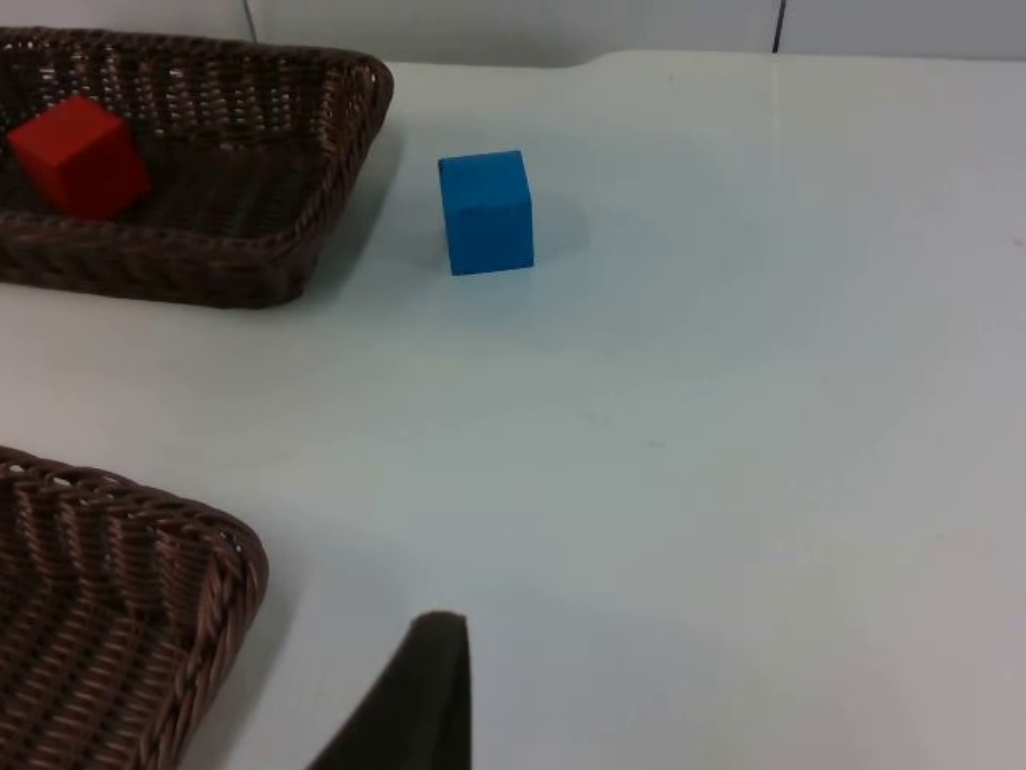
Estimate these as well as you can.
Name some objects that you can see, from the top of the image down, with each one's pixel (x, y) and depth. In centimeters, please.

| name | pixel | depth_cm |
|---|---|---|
| brown wicker basket | [252, 153] | 64.1 |
| red cube | [82, 158] | 56.4 |
| blue cube | [486, 198] | 55.0 |
| brown wicker basket | [125, 607] | 42.8 |

